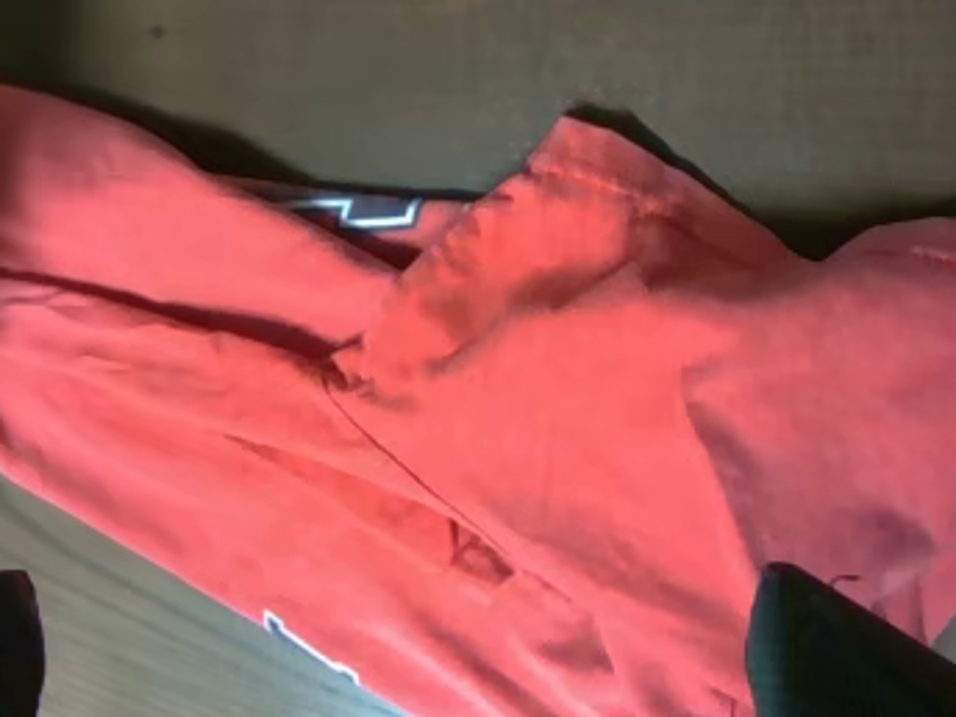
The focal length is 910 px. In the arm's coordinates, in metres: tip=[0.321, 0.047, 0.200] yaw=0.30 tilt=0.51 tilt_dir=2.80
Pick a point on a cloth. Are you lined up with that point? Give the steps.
Cloth: pixel (473, 432)
Where the gripper would land: (643, 364)
Error right in the picture ≈ -0.053 m
Error up in the picture ≈ -0.028 m
Picture right, in the arm's axes = (cos(yaw), sin(yaw)) = (cos(0.30), sin(0.30)) = (0.955, 0.296)
Picture up, in the arm's axes = (-sin(yaw), cos(yaw)) = (-0.296, 0.955)
Move = error right × picture right + error up × picture up = -0.053 × (0.955, 0.296) + (-0.028) × (-0.296, 0.955) = (-0.042, -0.042) m
Goal = tip + move = (0.321, 0.047) + (-0.042, -0.042) = (0.279, 0.005) m
Distance to move = √((-0.042)² + (-0.042)²) = 0.059 m
Lined up (within 0.02 m)? 0.059 ≥ 0.02, so no
